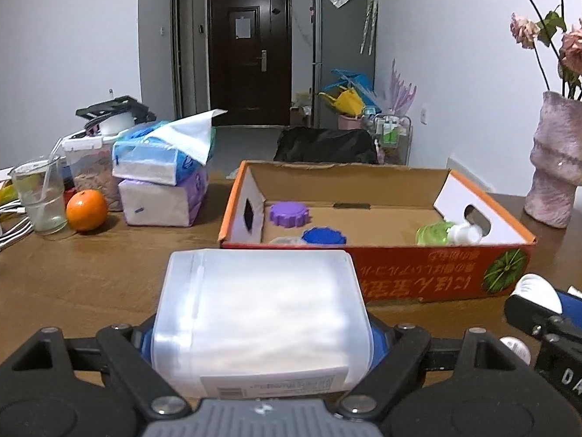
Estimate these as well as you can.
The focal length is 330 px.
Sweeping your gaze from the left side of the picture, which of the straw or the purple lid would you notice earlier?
The straw
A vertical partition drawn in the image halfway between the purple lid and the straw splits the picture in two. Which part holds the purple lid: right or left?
Right
